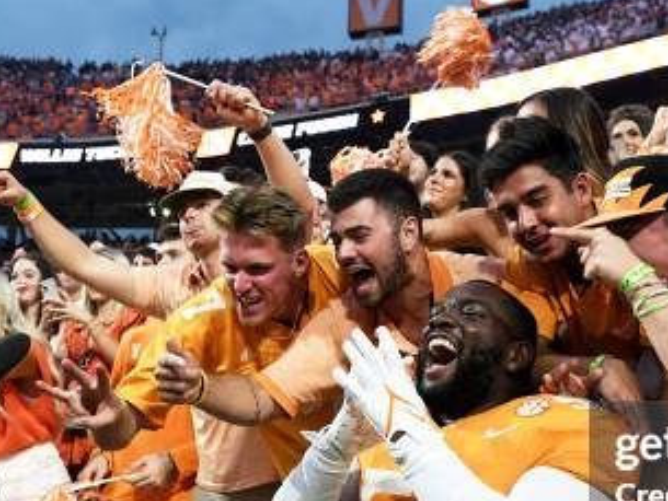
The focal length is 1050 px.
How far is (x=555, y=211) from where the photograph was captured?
292cm

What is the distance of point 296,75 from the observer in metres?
28.5

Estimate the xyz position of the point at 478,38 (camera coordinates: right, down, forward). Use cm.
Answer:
(64, -94, 468)

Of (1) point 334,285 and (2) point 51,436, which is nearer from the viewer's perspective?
(1) point 334,285

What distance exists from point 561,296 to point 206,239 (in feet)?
6.41

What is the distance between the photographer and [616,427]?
2.33m

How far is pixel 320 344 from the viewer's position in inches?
119

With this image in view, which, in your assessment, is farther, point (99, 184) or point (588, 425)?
point (99, 184)

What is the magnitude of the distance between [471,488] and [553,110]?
2.05 meters

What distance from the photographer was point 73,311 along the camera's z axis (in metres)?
5.60

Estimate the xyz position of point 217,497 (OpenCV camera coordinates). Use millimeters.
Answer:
(-413, 887, 3784)

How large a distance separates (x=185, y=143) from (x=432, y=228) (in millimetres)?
1256

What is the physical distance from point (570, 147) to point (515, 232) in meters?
0.33

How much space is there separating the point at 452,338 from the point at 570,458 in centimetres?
44

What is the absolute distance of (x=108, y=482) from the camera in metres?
4.04

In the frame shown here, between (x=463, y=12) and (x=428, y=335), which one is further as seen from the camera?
(x=463, y=12)

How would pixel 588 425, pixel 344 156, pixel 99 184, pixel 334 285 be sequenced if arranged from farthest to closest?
pixel 99 184 > pixel 344 156 > pixel 334 285 > pixel 588 425

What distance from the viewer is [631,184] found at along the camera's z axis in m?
2.58

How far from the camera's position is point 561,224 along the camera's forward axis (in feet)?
9.58

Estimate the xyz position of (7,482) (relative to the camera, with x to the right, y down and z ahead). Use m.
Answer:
(-1.41, 1.01, 4.72)

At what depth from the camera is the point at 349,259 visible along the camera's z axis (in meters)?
3.17

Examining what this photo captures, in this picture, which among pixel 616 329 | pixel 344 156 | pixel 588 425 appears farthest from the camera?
pixel 344 156

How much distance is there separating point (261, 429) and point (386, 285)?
0.72m
